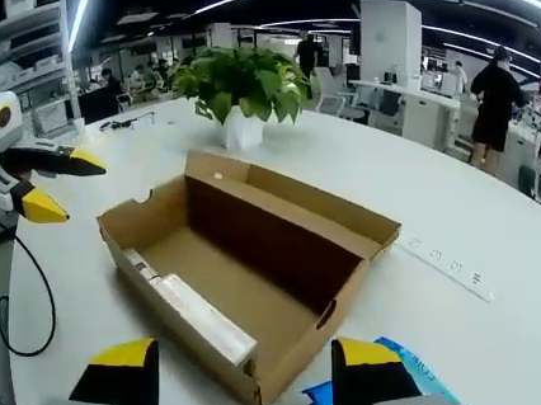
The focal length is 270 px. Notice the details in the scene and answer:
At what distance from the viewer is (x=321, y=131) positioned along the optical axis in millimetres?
914

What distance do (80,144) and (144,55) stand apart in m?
5.920

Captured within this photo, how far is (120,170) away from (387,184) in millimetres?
684

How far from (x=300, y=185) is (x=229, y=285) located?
0.213 m

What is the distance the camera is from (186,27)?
5413 millimetres

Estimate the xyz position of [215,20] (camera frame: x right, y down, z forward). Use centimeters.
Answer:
(-124.5, -465.3, 555.2)

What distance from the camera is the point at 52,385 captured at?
16.5cm

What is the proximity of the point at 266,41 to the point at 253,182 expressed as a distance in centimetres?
696.5

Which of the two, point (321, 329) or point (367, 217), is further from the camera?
point (367, 217)

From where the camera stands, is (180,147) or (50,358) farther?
(180,147)

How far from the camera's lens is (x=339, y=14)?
188.72 inches

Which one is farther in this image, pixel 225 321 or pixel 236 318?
pixel 236 318

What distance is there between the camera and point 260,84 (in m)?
0.610

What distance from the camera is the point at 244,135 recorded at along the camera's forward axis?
0.724 metres

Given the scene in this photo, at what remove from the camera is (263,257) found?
13.16 inches

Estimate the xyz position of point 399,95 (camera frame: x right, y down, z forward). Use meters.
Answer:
(2.159, -1.788, 3.830)

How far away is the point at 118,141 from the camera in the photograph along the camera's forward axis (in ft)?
2.990

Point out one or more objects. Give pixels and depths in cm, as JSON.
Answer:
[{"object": "blue soft pack", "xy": [423, 376], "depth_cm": 17.2}, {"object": "white strip", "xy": [203, 316], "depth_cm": 20.8}, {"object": "green plant", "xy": [243, 84], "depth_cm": 60.7}]
